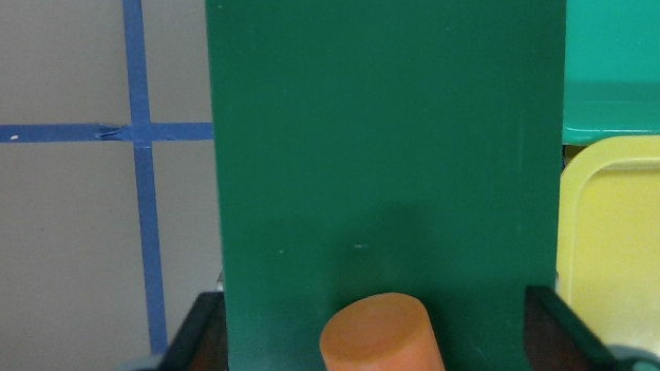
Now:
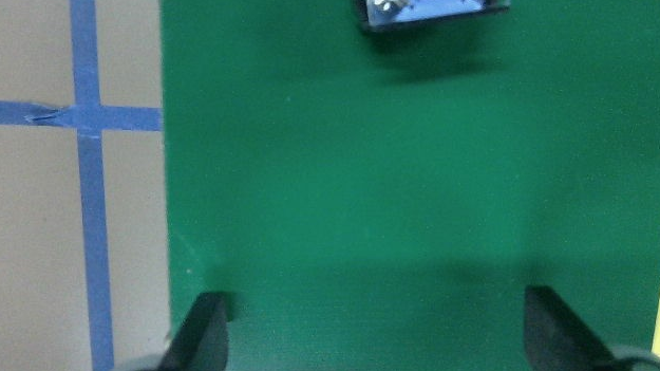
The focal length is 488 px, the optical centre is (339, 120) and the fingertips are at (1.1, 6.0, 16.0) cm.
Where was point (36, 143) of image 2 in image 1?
[101, 154]
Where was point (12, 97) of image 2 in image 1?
[83, 120]
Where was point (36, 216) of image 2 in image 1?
[100, 215]
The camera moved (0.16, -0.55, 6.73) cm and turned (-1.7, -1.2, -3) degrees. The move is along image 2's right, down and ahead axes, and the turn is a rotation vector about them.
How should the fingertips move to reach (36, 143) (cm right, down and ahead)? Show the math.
Match in image 1: (101, 154)
Lens distortion: small
With the camera's turn undone = (101, 154) rotated by (1.7, 1.2, 3) degrees = (113, 127)
Shift in x = 113 - 36 = 77 px
Pixels from centre = 113 - 339 = -226 px
Depth = (focal length × move right - pixels from centre × move ahead) / shift = (488 × 0.16 - (-226) × 6.73) / 77 = (78.08 - (-1520.98)) / 77 = 1599.06 / 77 = 20.8 cm
Right of the camera = (x - centre x) × depth / focal length = (36 - 339) × 20.8 / 488 = -12.9 cm
Down from the camera = (y - centre y) × depth / focal length = (143 - 120) × 20.8 / 488 = 1.0 cm
From the fingertips = (right, down, depth) - fingertips = (-12.9, 1.0, 20.8) - (1.1, 6.0, 16.0) = (-14.0, -5.0, 4.8) cm
Would the fingertips close on that exact spot? no
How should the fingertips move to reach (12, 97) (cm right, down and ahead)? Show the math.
Match in image 1: (83, 120)
Lens distortion: small
With the camera's turn undone = (83, 120) rotated by (1.7, 1.2, 3) degrees = (96, 93)
Shift in x = 96 - 12 = 84 px
Pixels from centre = 96 - 339 = -243 px
Depth = (focal length × move right - pixels from centre × move ahead) / shift = (488 × 0.16 - (-243) × 6.73) / 84 = (78.08 - (-1635.39)) / 84 = 1713.47 / 84 = 20.4 cm
Right of the camera = (x - centre x) × depth / focal length = (12 - 339) × 20.4 / 488 = -13.7 cm
Down from the camera = (y - centre y) × depth / focal length = (97 - 120) × 20.4 / 488 = -1.0 cm
From the fingertips = (right, down, depth) - fingertips = (-13.7, -1.0, 20.4) - (1.1, 6.0, 16.0) = (-14.8, -7.0, 4.4) cm
Would the fingertips close on that exact spot? no
